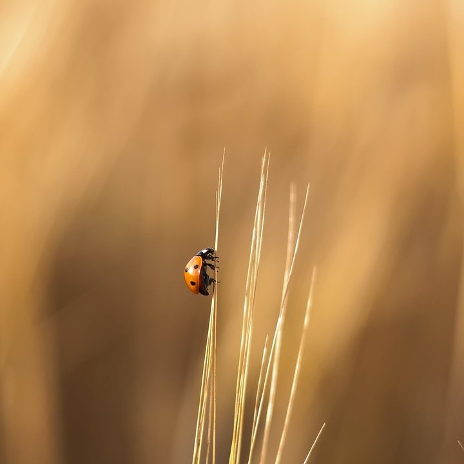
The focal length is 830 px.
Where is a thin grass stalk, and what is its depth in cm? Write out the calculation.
Position in the image: (248, 316)
Edges: (233, 461), (265, 157)
Apparent size = √((265 − 233)² + (461 − 157)²) = 306 px
Physical size ≈ 4.6 cm
Depth = focal length × physical size / apparent size = 830 × 4.6 / 306 = 12.5 cm
